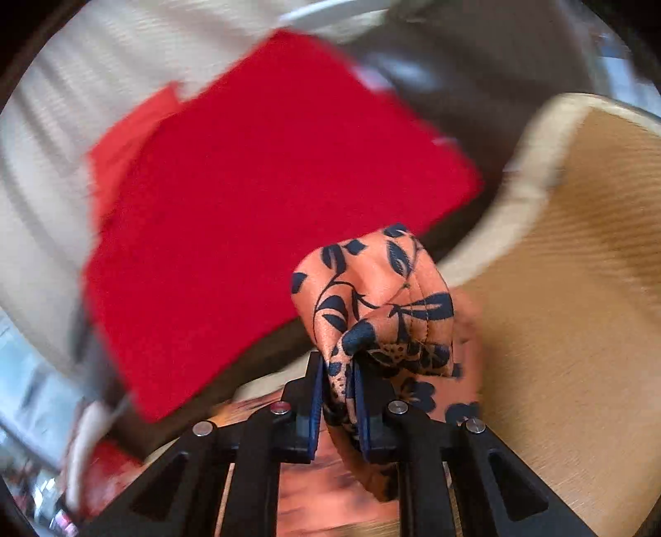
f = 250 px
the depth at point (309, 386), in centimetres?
Estimated at 9.1 cm.

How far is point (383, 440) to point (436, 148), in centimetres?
They're about 36.2 cm apart.

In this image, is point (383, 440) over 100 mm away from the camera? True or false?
False.

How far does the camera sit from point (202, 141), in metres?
0.353 m.

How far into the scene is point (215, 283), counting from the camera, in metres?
The depth is 0.376 m.

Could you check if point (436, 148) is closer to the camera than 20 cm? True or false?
False.

